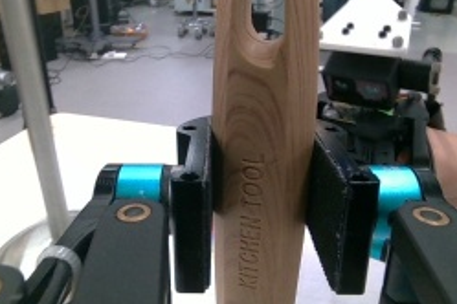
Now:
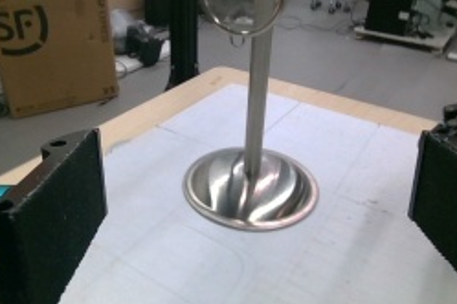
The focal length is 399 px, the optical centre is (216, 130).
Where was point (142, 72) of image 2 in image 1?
[0, 123]
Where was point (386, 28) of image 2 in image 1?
hidden
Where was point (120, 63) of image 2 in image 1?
out of view
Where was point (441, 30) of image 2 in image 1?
hidden
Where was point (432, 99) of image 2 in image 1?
hidden
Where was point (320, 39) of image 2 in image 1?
[190, 65]
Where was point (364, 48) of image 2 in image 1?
hidden
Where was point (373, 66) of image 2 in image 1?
hidden
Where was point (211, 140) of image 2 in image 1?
[24, 210]
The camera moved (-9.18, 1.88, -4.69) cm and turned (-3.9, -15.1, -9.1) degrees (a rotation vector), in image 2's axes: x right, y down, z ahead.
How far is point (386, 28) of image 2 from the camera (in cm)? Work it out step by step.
Same point in image 1: hidden, so can't triangulate
Depth ≈ 305.7 cm
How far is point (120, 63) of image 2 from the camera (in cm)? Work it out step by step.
Same point in image 1: out of view, so can't triangulate
Depth ≈ 239.4 cm
